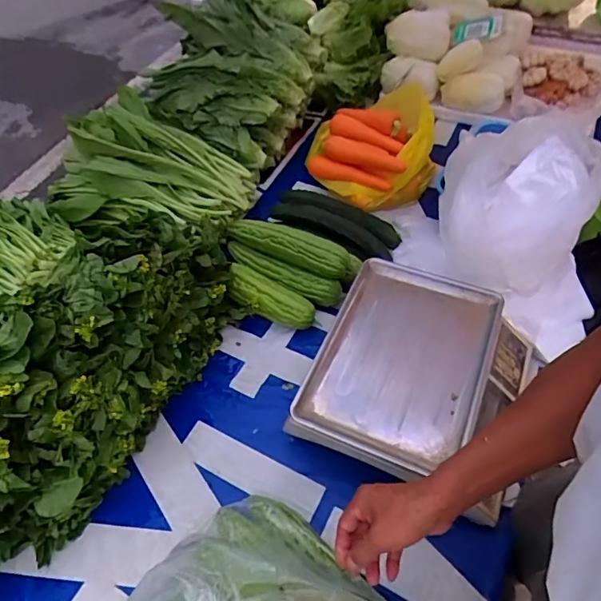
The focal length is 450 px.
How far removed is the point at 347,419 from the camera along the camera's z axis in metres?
0.649

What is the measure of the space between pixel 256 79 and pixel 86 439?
33.83 inches

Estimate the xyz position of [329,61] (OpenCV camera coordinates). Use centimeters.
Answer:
(8.5, -70.1, 133.2)

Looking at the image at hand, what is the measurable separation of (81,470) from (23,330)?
20.5cm

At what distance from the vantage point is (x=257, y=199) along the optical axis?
1.170m

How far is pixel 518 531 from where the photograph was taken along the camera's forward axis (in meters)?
0.634

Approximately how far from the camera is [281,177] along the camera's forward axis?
3.960 ft

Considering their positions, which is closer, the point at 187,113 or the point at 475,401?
the point at 475,401

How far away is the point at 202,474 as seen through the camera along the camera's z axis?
729 millimetres

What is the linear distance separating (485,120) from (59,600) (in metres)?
1.375

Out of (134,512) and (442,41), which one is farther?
(442,41)

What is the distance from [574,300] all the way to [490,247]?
20.5 cm

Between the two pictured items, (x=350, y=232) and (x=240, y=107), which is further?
(x=240, y=107)

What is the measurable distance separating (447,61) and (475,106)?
5.73 inches

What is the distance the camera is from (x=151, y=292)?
0.691m

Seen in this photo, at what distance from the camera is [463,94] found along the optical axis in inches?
49.35

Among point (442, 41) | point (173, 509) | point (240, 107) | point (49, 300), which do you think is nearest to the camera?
point (49, 300)

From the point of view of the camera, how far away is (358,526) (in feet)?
1.590

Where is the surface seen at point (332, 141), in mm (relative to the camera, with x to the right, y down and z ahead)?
(78, -385, 1102)

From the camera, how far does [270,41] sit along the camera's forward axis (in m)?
1.052

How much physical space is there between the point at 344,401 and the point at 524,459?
0.285 metres

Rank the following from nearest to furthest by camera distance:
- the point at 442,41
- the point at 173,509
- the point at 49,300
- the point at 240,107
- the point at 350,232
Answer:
the point at 49,300 → the point at 173,509 → the point at 350,232 → the point at 240,107 → the point at 442,41

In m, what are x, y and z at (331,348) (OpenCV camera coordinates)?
(0.049, 0.076, 0.728)
